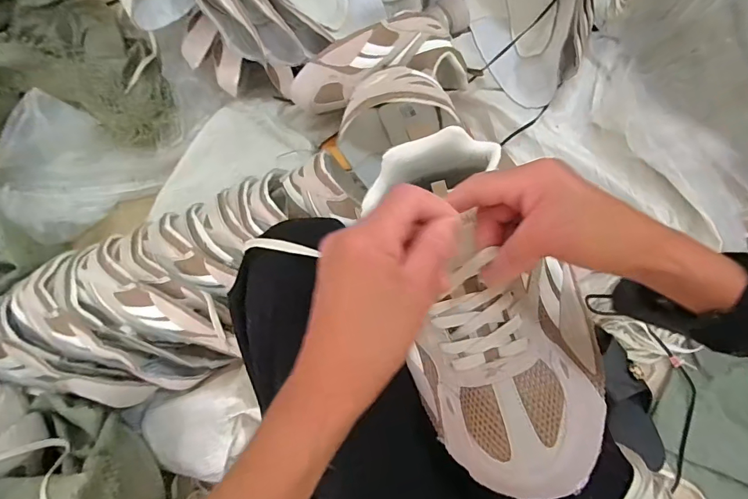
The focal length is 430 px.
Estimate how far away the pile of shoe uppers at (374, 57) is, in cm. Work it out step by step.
Endpoints: (287, 96), (464, 64)
Real span ≈ 27.5 cm
Span in pixels = √((464 − 287)² + (96 − 64)²) = 180 px
Distance = focal length × real span / span in pixels = 430 × 27.5 / 180 = 65.7 cm
